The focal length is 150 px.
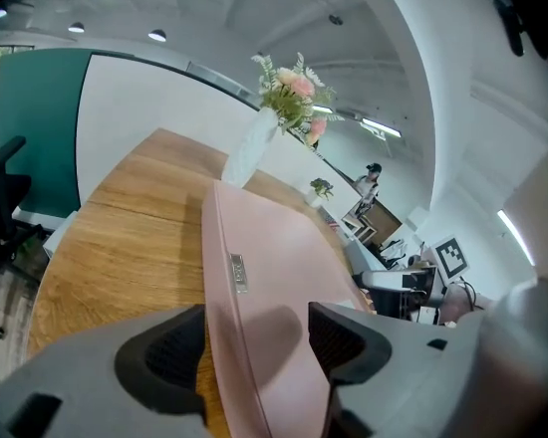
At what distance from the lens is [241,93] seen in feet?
13.825

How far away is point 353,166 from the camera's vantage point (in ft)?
15.401

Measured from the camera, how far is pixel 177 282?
0.129m

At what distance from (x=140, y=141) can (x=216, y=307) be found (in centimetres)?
67.2

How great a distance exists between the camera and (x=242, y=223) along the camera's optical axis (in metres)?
0.169

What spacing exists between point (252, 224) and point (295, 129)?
0.251 metres

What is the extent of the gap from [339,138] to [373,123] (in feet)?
6.094

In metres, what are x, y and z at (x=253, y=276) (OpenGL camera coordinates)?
(-0.018, -0.052, -0.129)

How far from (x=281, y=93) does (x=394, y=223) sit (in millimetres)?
4967

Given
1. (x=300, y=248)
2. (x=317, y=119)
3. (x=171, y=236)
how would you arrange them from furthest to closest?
(x=317, y=119) → (x=300, y=248) → (x=171, y=236)

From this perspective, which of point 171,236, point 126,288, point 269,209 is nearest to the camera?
point 126,288

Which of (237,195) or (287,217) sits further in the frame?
(287,217)

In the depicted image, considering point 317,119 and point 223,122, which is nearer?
point 317,119

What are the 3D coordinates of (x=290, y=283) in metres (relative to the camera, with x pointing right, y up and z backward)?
(0.017, -0.064, -0.143)

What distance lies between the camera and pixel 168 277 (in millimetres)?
126

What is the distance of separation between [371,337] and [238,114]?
26.97 inches

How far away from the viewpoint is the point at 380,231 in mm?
4066

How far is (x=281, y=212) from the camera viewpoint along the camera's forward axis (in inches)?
10.46

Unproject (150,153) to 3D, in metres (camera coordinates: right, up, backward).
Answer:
(-0.281, 0.160, -0.271)

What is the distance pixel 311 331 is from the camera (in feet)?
0.322

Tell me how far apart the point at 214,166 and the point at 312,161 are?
57.1cm

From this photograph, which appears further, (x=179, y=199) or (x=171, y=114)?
(x=171, y=114)

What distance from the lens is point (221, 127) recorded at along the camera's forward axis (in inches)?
20.89
